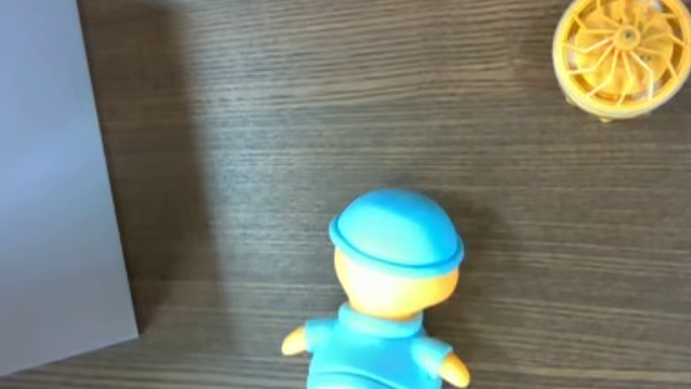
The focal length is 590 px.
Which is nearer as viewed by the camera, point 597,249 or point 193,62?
point 597,249

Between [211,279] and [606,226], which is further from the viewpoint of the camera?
[211,279]

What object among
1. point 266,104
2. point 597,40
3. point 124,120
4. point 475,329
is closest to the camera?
point 597,40

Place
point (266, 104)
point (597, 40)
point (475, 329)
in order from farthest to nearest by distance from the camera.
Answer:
1. point (266, 104)
2. point (475, 329)
3. point (597, 40)

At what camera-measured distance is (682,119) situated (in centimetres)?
22.7

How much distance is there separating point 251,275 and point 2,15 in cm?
15.7

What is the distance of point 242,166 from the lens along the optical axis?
0.29 metres

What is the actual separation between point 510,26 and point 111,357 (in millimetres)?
257

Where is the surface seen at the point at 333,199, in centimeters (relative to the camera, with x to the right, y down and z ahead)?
(-0.4, 0.2, 27.8)

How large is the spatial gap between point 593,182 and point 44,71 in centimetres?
25.4

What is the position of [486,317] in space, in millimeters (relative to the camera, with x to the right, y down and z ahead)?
(62, 54, 251)

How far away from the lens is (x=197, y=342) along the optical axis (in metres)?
0.30

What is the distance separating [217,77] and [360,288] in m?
0.14

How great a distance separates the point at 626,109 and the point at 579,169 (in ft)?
0.12

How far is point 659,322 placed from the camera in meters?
0.23

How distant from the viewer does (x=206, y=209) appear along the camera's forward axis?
30.1 centimetres

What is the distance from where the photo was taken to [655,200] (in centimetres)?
22.9

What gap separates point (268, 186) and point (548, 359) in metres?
0.15

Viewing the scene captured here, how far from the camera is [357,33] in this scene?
0.28 meters

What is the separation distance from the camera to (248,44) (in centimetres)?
29.6

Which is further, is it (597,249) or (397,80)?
(397,80)

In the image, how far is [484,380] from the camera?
0.821 ft

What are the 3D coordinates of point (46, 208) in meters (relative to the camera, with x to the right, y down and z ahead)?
(-0.130, 0.006, 0.274)
